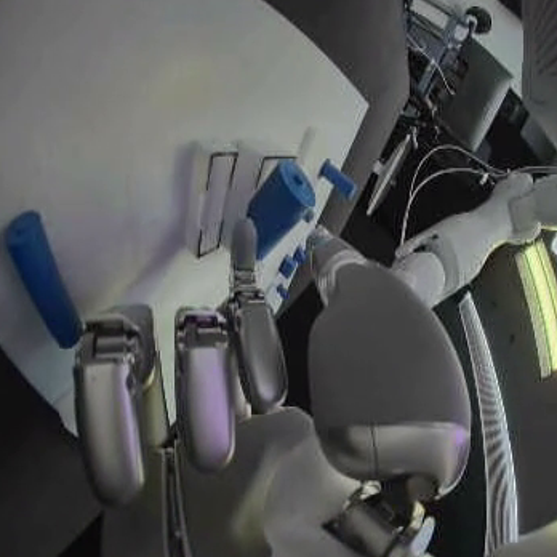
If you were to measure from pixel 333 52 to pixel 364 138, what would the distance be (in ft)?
0.771

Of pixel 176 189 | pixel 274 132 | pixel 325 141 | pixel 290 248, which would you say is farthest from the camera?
pixel 290 248

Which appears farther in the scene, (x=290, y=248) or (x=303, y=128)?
(x=290, y=248)

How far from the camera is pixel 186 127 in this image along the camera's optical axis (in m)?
0.086

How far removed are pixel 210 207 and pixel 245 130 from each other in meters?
0.043

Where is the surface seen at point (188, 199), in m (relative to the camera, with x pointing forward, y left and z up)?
(0.111, 0.050, 0.036)

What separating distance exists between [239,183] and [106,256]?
0.079 m

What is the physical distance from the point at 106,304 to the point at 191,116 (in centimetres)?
8.9

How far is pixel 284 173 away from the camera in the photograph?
122 mm

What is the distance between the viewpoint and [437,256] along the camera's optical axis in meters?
0.321

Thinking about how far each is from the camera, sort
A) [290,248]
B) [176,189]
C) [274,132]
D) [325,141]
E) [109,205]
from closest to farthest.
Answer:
[109,205]
[176,189]
[274,132]
[325,141]
[290,248]

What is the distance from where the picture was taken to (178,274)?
136 mm

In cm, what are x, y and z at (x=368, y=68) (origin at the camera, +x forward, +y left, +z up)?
(19.5, -10.5, 20.1)

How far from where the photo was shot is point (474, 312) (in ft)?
7.560

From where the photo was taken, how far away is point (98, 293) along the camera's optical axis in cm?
8.7

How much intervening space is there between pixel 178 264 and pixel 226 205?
0.044m

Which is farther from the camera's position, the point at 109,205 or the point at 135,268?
the point at 135,268

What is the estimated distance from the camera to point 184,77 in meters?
0.071

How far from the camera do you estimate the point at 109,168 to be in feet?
0.218

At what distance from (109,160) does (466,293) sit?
12.980ft

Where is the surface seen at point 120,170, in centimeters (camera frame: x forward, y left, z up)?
(7.1, 6.5, 3.6)

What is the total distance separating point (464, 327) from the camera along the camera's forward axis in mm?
2403

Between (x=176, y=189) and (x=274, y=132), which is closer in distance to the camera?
(x=176, y=189)
